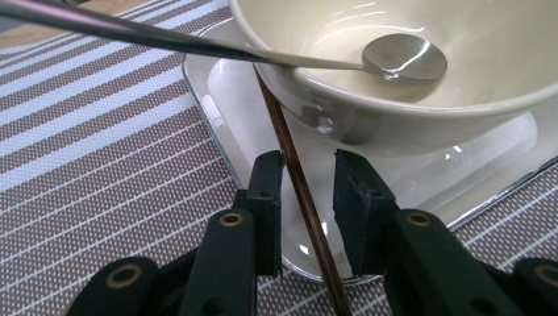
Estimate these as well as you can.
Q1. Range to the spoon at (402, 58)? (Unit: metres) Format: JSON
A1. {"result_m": 0.140}

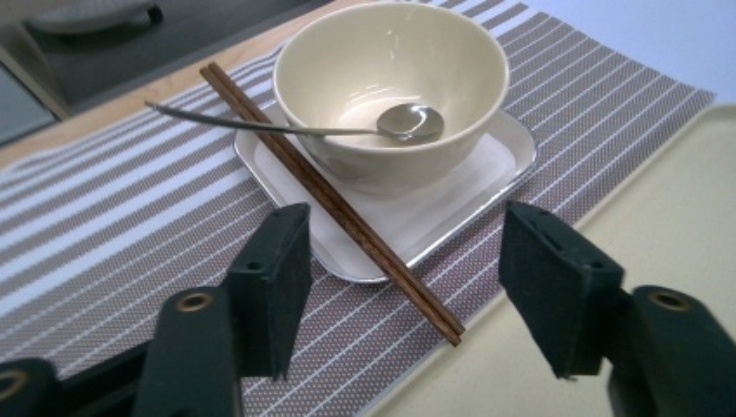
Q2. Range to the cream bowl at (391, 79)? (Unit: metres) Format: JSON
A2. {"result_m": 0.247}

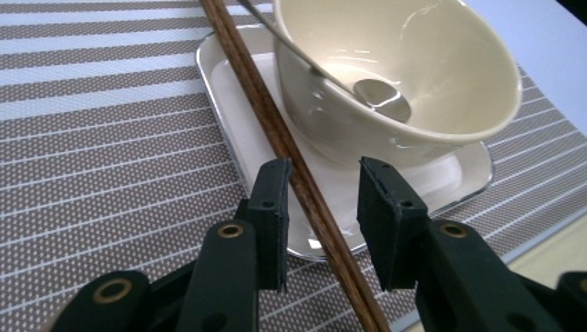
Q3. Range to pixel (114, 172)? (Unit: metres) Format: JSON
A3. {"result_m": 0.142}

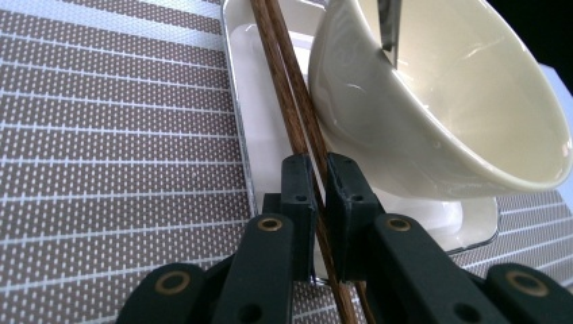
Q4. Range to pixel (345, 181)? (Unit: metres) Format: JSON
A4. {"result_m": 0.084}

